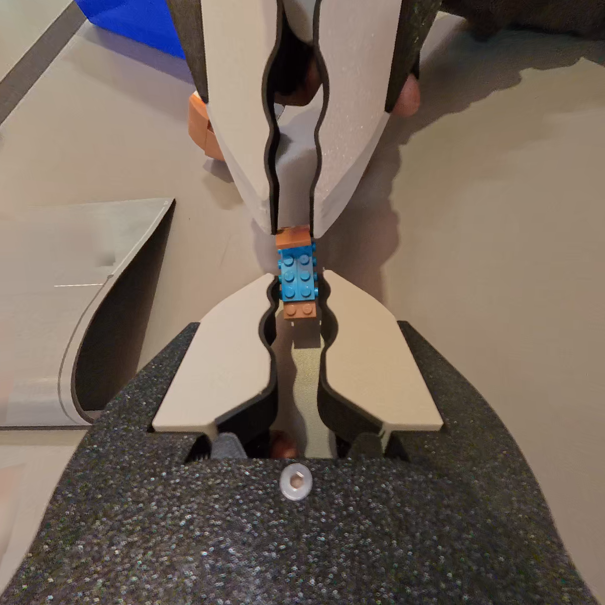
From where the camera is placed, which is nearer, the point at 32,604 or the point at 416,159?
the point at 32,604

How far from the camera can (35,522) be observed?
12.9 cm

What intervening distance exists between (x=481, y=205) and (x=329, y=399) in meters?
0.185

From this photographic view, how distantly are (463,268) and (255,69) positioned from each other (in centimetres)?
15.2

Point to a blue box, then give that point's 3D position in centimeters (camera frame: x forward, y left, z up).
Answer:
(125, 8), at (26.3, 17.8, 29.4)

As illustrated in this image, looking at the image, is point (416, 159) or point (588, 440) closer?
point (588, 440)

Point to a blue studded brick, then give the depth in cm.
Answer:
[298,278], 13.2 cm

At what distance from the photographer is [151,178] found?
222 millimetres

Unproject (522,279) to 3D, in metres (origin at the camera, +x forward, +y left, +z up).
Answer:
(0.164, -0.131, 0.014)

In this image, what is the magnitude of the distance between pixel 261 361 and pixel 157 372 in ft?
0.094

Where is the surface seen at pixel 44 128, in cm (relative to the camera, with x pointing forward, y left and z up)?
(25.8, 25.1, 16.9)

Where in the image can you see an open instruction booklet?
[44, 287]

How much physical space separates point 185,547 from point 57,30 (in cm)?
55.1

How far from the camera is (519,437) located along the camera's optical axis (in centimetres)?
13.6

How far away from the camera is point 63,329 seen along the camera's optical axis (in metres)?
0.131

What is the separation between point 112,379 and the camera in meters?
0.164

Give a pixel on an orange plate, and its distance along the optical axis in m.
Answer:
(300, 311), 0.132 m

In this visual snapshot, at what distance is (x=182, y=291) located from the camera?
0.595 ft

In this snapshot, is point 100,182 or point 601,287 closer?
point 601,287

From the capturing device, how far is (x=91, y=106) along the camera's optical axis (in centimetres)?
26.4

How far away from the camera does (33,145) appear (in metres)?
0.250
